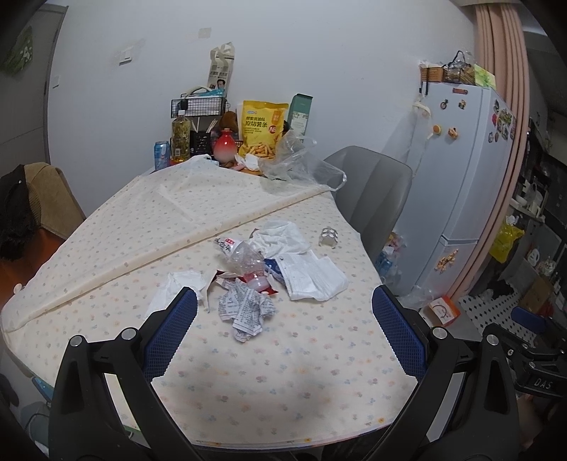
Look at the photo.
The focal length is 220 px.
Question: What's the depth of point 375,353 in this frame? Answer in a sentence.
Answer: The estimated depth of point 375,353 from the camera is 242 mm.

Question: From the camera's point of view, is point 344,140 or point 168,150 farther away? Answer in a sentence.
Answer: Of point 168,150 and point 344,140, the camera is farther from point 344,140.

Question: distance from camera to point 339,96? Answer in a sentence.
Answer: Seen from the camera, point 339,96 lies at a depth of 1020 mm.

